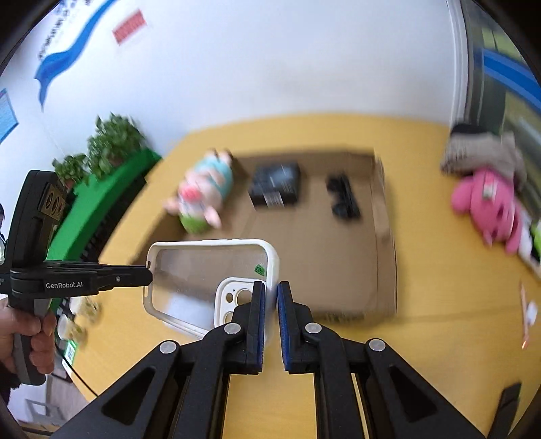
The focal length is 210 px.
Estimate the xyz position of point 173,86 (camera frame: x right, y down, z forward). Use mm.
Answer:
(-451, -707, 739)

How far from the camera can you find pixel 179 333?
1.062ft

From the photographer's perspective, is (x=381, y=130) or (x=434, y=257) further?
(x=381, y=130)

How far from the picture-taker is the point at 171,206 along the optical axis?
1.371ft

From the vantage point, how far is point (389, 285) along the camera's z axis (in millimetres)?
233

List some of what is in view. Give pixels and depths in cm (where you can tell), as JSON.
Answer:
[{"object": "case", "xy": [209, 284]}, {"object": "box", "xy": [338, 257], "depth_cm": 34.2}]

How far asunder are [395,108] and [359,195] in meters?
0.578

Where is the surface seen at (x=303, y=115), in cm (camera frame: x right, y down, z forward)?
(15.4, -50.2, 77.3)

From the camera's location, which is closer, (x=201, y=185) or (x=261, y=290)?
(x=261, y=290)

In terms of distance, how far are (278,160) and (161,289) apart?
39.2 centimetres

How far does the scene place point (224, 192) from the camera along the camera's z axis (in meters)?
0.471

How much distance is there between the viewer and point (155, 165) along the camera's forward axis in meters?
1.171

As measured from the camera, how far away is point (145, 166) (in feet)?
3.597

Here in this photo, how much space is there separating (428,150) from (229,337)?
0.732 metres

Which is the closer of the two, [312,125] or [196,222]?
[196,222]

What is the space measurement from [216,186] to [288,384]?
1.319 ft

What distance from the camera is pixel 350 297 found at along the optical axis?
11.59 inches

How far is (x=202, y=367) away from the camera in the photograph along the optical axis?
5.3 cm
